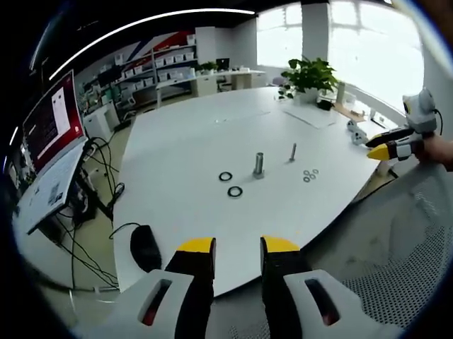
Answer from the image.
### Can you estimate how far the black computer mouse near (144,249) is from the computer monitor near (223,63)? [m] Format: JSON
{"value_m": 4.139}

